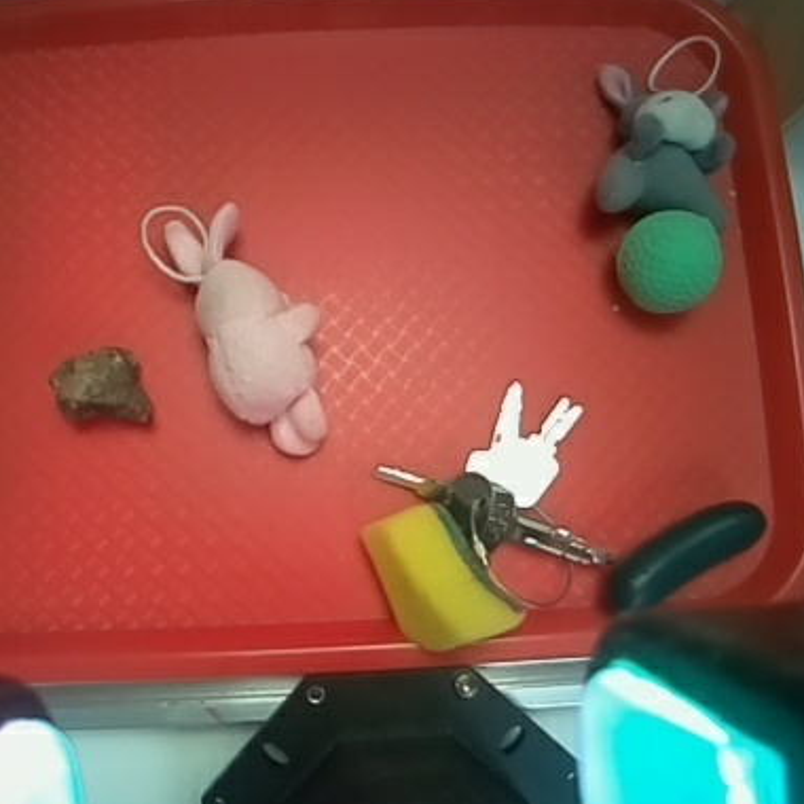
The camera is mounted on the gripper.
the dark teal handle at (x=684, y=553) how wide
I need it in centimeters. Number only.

2.4

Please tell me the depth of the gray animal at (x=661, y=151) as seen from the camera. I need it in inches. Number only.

11.2

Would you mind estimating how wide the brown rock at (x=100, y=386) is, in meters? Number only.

0.036

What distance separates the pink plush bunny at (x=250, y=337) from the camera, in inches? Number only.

11.0

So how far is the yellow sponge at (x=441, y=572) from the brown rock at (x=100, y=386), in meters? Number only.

0.158

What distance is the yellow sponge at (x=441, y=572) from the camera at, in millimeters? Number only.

271

